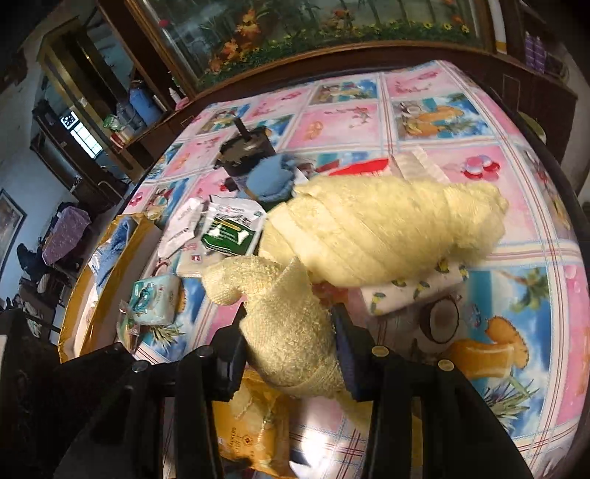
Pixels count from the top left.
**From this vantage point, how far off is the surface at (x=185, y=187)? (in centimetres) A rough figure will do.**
It's about 34 cm away.

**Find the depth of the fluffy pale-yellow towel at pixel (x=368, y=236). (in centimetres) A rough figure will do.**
10 cm or so.

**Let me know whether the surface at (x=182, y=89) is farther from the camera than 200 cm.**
No.

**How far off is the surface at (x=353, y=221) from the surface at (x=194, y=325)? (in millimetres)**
My estimate is 170 mm.

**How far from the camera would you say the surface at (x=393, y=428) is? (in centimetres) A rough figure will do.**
Depth: 4 cm.

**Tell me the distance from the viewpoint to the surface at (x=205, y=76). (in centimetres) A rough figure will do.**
Roughly 106 cm from the viewpoint.

